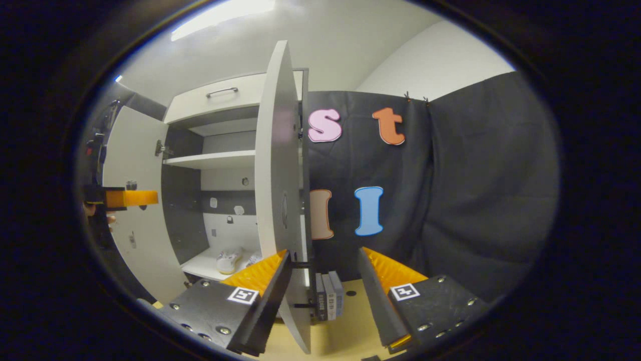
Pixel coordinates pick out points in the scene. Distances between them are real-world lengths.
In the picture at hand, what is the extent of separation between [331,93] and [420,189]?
2.677 ft

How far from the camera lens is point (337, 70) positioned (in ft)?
4.503

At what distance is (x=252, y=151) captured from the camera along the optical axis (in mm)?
397

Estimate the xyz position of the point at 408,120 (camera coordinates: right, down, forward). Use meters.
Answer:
(0.487, -0.410, 0.739)

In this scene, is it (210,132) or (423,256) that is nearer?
(210,132)

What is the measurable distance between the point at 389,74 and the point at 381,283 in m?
1.653

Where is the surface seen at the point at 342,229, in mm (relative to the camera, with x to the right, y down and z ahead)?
(108, 267, 797)

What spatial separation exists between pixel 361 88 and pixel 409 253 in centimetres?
191.5

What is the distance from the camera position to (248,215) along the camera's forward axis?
0.633m

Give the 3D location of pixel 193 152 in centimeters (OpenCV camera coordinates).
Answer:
(-57.6, -16.5, 53.8)

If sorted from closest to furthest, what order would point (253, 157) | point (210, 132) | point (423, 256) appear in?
point (253, 157)
point (210, 132)
point (423, 256)

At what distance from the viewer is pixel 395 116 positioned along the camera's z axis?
75.0 cm

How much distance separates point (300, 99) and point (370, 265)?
0.448 meters

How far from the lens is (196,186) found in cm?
57.4

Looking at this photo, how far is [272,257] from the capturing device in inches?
5.03

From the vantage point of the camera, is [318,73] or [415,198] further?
[318,73]

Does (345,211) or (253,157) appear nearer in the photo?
(253,157)

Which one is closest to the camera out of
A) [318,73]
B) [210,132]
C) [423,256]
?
[210,132]

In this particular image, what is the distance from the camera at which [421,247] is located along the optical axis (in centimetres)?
73.0

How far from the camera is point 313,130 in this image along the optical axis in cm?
82.1

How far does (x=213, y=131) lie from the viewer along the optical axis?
0.570 meters

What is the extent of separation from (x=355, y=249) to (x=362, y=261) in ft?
2.462

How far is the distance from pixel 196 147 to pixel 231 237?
0.504 metres
